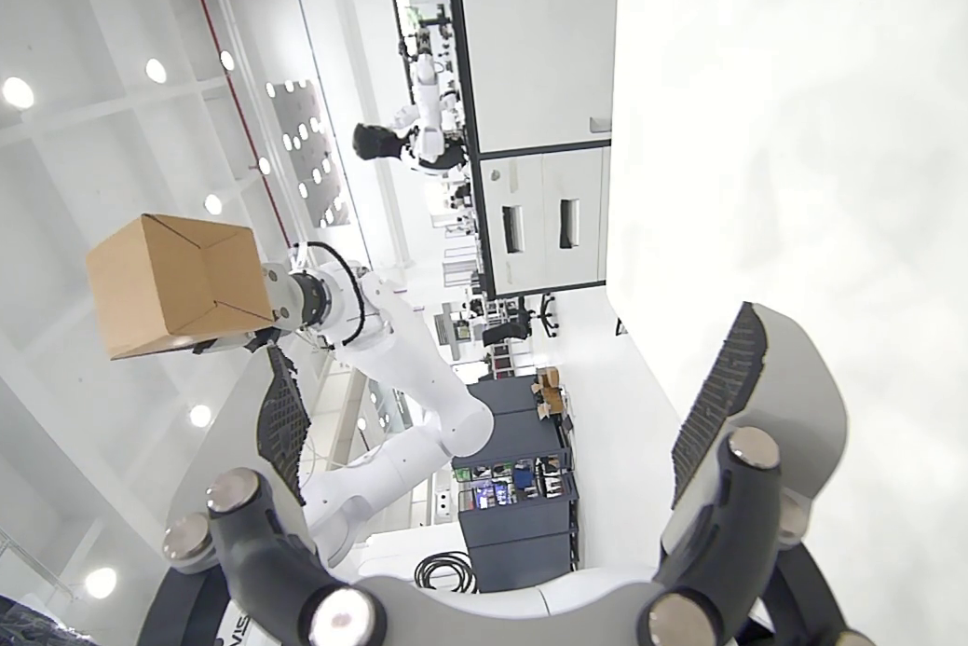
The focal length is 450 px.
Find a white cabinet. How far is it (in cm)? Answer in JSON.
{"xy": [540, 220], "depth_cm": 99.0}
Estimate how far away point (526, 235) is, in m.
1.005
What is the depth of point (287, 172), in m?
5.738
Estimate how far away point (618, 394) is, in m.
2.868
